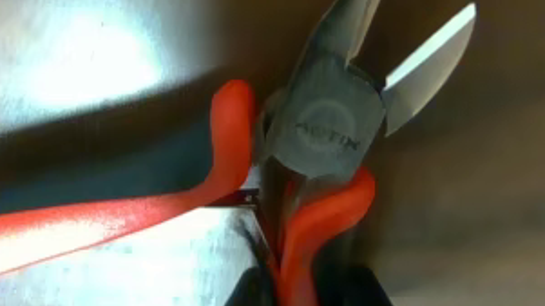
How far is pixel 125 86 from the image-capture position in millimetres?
84

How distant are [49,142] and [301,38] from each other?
4.2 cm

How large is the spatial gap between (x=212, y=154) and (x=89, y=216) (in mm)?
19

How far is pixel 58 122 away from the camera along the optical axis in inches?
3.46

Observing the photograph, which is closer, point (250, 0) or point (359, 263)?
point (250, 0)

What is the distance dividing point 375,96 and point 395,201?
2.1cm

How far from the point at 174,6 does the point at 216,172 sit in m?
0.02

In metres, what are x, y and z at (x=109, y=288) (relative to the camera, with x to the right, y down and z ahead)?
(-0.027, 0.023, 0.104)

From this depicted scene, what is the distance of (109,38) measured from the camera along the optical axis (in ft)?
0.26

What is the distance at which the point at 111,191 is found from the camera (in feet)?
0.28

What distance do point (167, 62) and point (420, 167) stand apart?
0.04 metres

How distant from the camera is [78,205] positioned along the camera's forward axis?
3.34 inches

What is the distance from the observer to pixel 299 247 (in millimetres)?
85

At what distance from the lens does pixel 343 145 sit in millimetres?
80

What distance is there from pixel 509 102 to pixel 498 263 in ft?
0.10

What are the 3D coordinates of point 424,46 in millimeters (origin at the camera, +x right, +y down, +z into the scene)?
(21, -14, 77)

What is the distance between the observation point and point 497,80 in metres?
0.08

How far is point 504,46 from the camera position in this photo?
0.253 feet

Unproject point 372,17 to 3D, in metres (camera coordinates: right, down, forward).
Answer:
(0.013, -0.018, 0.075)
